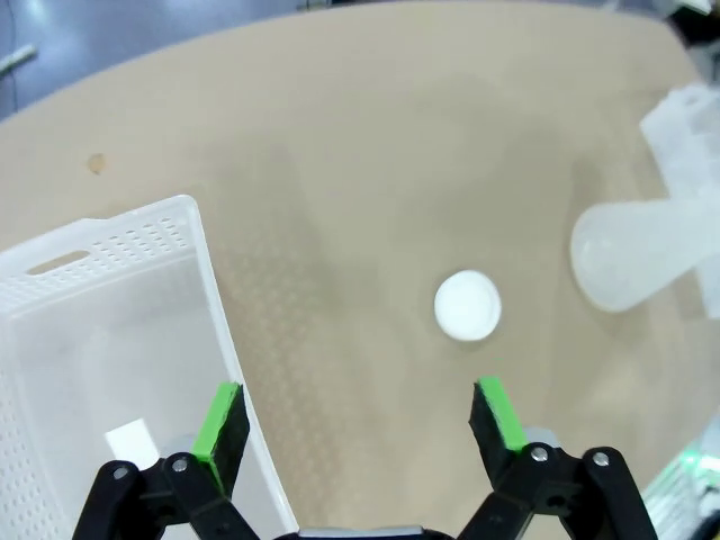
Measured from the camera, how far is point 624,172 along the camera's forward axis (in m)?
0.39

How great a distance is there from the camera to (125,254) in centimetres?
24.6

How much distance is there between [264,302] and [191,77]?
0.21 metres

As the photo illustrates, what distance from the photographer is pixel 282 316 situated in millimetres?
291

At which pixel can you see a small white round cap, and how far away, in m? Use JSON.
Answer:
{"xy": [469, 305], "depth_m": 0.314}

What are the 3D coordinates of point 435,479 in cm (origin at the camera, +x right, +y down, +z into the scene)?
(6.2, 16.1, 29.2)

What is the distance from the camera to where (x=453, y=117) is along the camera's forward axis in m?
0.35

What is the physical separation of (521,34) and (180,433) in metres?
0.53

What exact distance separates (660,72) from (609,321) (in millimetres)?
454

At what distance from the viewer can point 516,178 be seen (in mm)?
353

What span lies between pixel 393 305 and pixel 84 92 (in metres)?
0.34

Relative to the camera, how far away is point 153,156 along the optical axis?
293mm

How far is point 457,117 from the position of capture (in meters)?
0.35

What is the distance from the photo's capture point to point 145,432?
0.25m

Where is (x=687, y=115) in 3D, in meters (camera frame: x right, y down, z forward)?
(0.391, -0.192, 0.338)

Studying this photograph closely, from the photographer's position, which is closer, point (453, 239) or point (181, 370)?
point (181, 370)

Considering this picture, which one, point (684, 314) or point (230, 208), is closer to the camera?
point (230, 208)

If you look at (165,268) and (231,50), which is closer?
(165,268)
